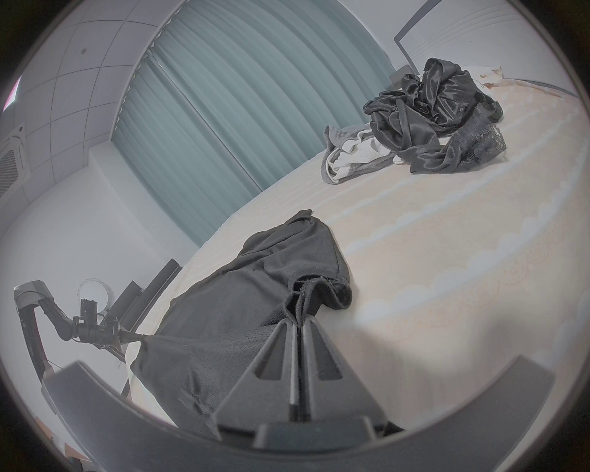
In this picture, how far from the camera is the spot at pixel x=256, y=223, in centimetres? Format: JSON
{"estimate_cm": 53.0}
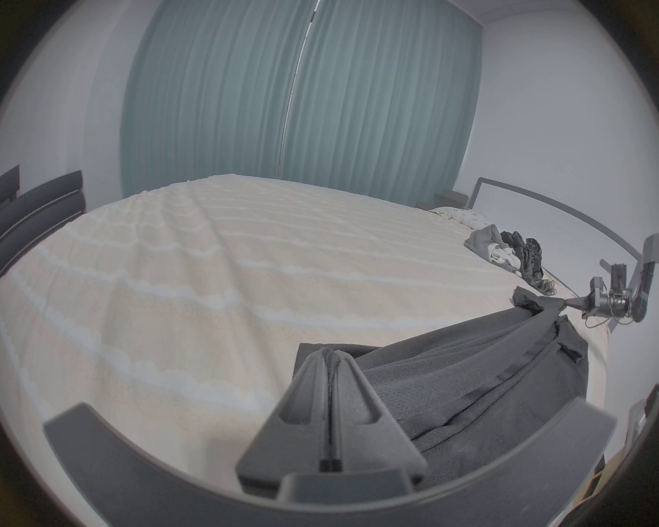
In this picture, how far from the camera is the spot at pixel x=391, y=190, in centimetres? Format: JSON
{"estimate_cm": 156.4}
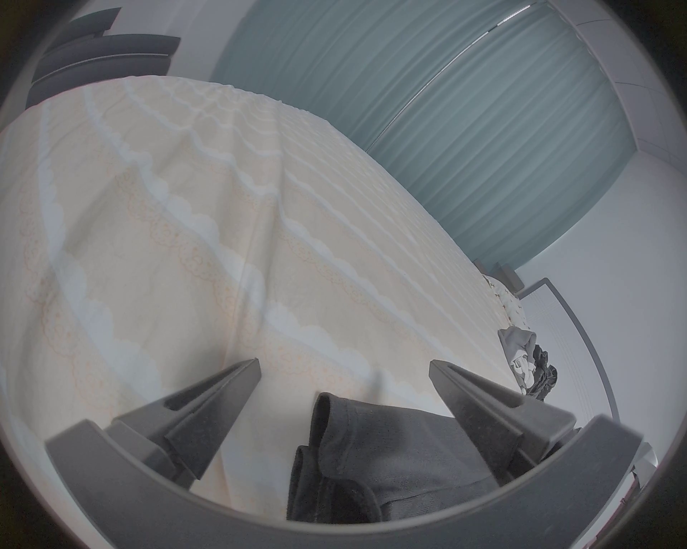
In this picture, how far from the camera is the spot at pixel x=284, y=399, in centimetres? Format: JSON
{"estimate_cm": 7.9}
